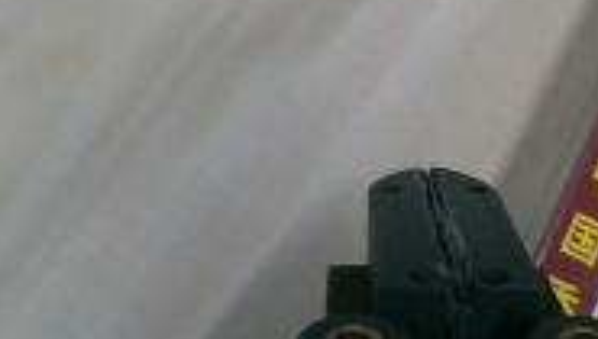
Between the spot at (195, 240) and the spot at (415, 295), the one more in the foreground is the spot at (415, 295).
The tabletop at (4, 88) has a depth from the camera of 14.3 centimeters.
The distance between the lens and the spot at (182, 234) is 13.1 centimeters.
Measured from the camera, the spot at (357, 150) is 13.4 centimeters away.
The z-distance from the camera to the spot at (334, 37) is 14.3 centimeters.
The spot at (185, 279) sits 12.8 centimeters from the camera.
